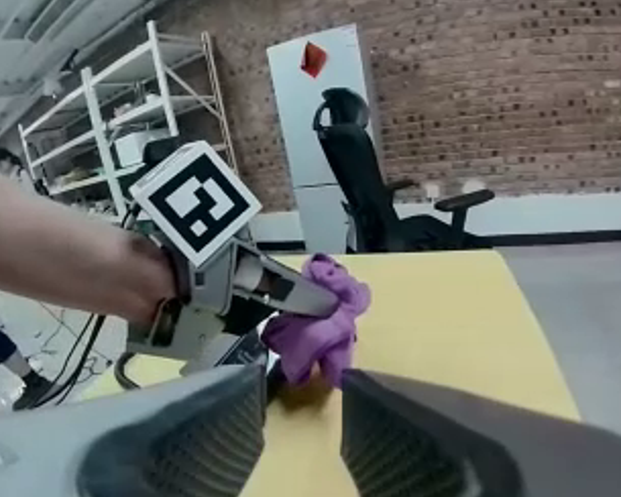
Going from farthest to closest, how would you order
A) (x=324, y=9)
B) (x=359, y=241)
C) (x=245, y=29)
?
1. (x=245, y=29)
2. (x=324, y=9)
3. (x=359, y=241)

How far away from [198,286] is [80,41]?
3984 millimetres

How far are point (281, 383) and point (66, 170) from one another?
15.539 feet

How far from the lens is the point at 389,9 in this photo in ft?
5.454

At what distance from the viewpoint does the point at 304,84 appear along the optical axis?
1.510 m

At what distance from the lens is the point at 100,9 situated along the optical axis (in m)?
1.965

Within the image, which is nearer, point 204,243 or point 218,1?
point 204,243

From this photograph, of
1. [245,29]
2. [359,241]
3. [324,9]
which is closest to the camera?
[359,241]

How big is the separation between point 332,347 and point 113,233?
0.199 meters

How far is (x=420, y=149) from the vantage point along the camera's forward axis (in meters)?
2.000

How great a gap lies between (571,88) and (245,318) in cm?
233.3

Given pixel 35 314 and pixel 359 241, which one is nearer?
pixel 359 241

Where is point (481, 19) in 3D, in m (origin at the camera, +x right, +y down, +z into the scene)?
(1.089, -1.410, 1.497)

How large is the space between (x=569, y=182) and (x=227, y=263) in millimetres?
2381

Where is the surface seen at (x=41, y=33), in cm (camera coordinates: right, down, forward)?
(-261.6, -205.7, 197.3)

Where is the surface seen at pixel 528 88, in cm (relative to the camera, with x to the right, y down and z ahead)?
(139.1, -98.5, 157.6)

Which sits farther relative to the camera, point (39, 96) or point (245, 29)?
point (39, 96)

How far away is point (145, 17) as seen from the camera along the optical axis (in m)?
2.275

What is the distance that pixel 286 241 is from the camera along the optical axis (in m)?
2.710

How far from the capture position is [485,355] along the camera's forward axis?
0.348 meters

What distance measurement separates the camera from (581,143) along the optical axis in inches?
62.05

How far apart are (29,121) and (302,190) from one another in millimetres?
5416

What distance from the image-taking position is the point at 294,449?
0.277 meters
